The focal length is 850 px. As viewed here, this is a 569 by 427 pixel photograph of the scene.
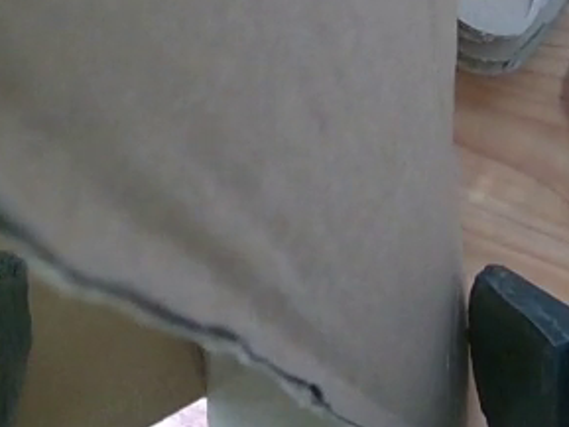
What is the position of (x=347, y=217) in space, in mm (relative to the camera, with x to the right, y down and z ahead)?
(9, 0, 125)

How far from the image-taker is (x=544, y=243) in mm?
190

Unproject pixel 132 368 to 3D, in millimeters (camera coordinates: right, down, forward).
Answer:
(-29, 30, 163)

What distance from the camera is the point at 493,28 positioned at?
16.8 cm

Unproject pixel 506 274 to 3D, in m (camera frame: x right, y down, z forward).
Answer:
(0.034, 0.009, 0.131)

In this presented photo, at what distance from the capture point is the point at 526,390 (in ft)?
0.364

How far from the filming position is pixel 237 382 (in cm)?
16.9

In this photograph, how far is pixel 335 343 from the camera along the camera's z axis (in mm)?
135

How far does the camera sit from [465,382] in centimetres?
16.1

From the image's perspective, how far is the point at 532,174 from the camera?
19.2 centimetres

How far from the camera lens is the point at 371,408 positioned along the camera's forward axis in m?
0.144

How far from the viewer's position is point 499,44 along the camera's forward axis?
17.2 cm
